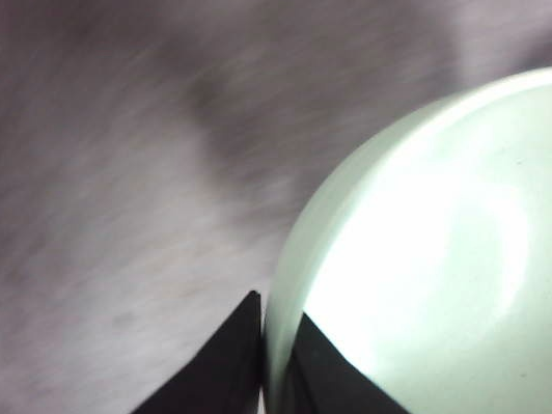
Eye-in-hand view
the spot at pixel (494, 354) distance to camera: 17.5cm.
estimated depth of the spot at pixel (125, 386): 21.0cm.
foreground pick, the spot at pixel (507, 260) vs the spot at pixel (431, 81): The spot at pixel (507, 260).
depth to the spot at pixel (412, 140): 9.6cm.
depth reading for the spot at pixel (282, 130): 21.5cm.
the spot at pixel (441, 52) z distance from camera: 23.5cm.
